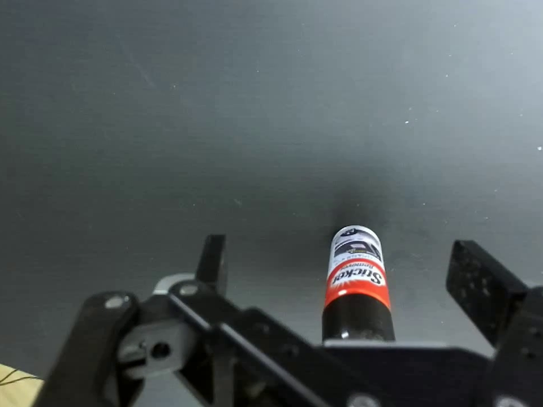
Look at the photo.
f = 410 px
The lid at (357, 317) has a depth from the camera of 0.298 metres.
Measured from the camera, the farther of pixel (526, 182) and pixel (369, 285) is pixel (526, 182).
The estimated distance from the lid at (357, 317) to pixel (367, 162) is 0.178 metres.
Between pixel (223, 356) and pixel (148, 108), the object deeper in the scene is pixel (148, 108).
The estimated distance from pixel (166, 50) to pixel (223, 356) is 0.392 metres.
